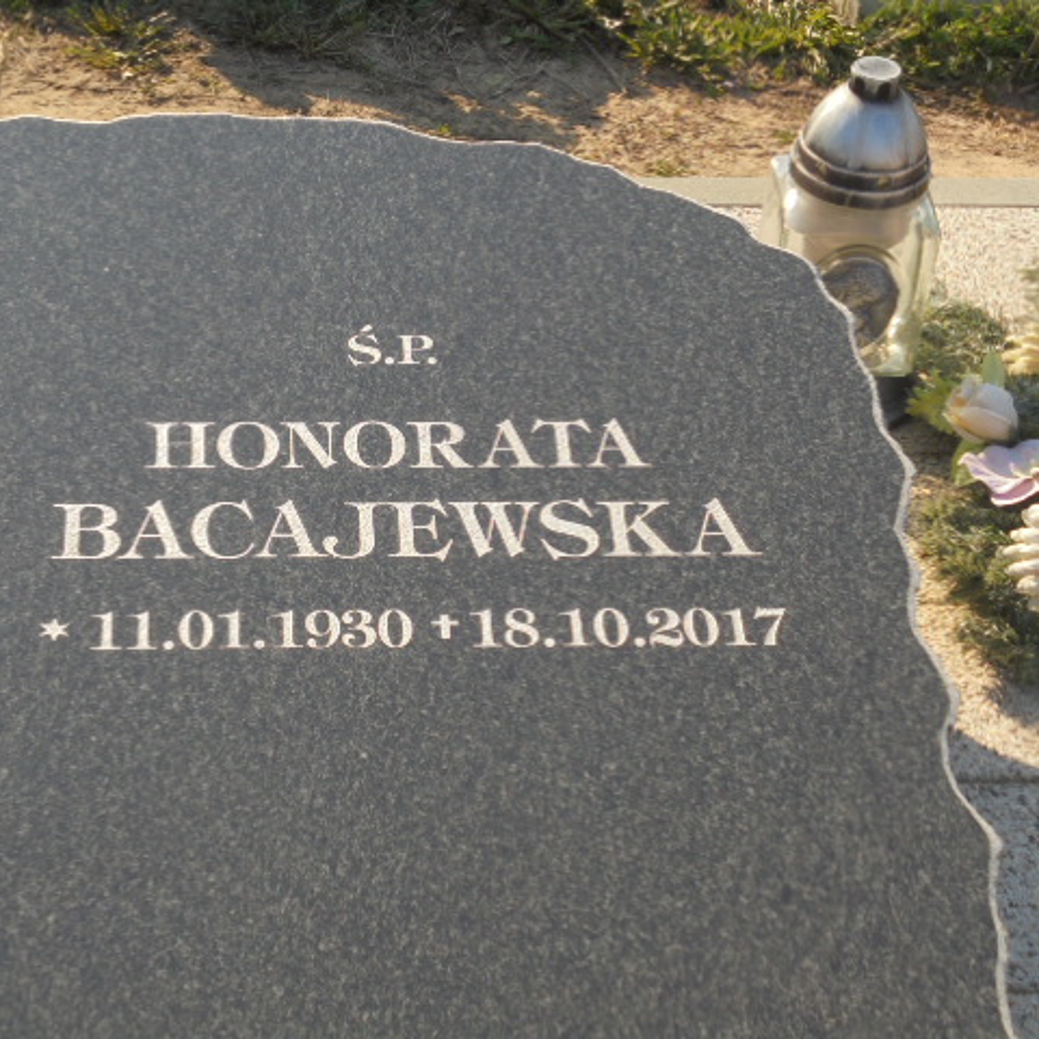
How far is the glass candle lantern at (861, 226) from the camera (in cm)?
204.0
